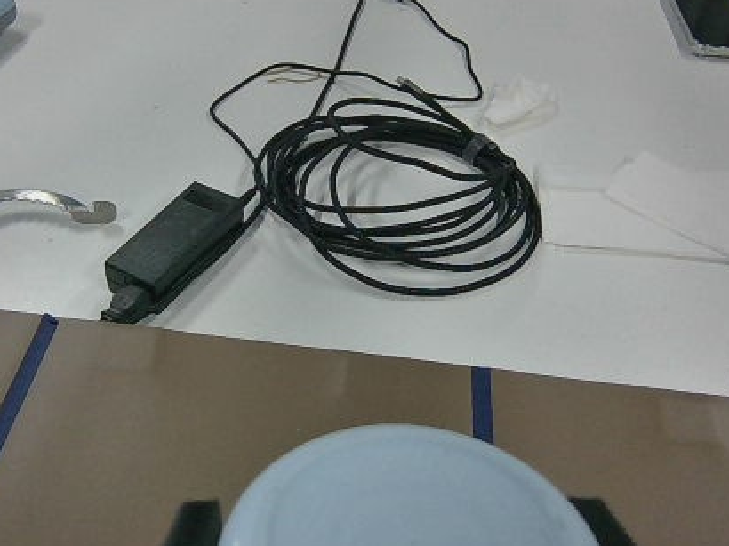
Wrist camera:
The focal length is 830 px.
- the surface at (75, 246) or the surface at (160, 441) nearer camera: The surface at (160, 441)
- the surface at (475, 25) observed depth: 889 mm
- depth to the surface at (315, 224): 627 mm
- the surface at (528, 230) to the surface at (224, 233) dist: 234 mm
- range to the surface at (224, 233): 602 mm
- camera range to the surface at (31, 271): 589 mm
